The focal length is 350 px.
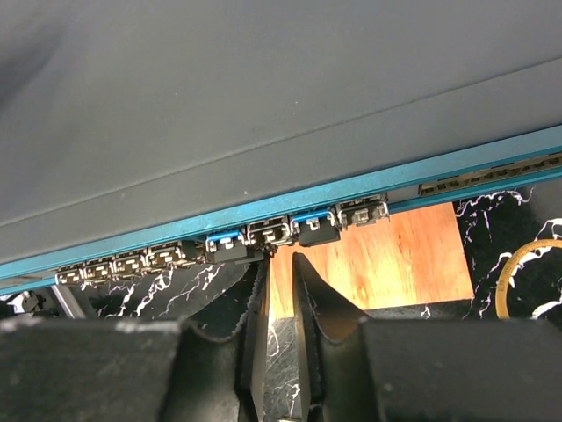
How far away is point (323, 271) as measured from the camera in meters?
0.402

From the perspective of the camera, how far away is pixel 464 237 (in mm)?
357

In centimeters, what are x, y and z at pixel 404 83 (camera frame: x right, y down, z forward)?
(3.2, -3.5, 9.0)

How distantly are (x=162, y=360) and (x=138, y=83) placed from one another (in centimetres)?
11.4

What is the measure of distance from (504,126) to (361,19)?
5.0cm

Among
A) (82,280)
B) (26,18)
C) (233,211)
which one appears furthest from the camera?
(26,18)

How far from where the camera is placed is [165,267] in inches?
4.95

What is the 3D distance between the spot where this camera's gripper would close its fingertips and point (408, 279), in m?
0.255

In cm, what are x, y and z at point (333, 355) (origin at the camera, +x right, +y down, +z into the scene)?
(0.8, 2.4, 5.8)

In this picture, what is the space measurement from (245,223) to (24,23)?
14.8 cm

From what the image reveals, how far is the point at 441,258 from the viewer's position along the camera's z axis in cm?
35.2

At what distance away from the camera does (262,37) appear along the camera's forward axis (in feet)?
0.359

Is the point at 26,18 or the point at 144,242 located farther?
the point at 26,18

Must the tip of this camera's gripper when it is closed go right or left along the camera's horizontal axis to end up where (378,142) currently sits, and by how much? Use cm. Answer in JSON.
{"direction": "right", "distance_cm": 2.6}

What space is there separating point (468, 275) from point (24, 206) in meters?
0.357

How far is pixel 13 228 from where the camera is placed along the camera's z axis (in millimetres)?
132

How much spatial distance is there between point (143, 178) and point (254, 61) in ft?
0.173

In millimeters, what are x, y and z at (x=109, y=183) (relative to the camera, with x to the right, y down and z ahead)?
(-61, -11, 119)

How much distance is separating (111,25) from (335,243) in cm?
31.4

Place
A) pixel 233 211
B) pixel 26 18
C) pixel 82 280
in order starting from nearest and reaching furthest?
1. pixel 233 211
2. pixel 82 280
3. pixel 26 18

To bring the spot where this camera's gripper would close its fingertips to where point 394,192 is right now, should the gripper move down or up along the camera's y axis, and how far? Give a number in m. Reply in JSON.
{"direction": "up", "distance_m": 0.026}

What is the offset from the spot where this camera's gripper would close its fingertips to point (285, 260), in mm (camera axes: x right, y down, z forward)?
(3, 37, 275)

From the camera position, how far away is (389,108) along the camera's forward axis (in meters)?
0.091

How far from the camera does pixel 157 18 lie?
128mm

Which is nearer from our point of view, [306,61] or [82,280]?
[306,61]

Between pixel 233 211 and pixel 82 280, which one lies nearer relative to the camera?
pixel 233 211

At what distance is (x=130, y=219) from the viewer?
0.371 feet
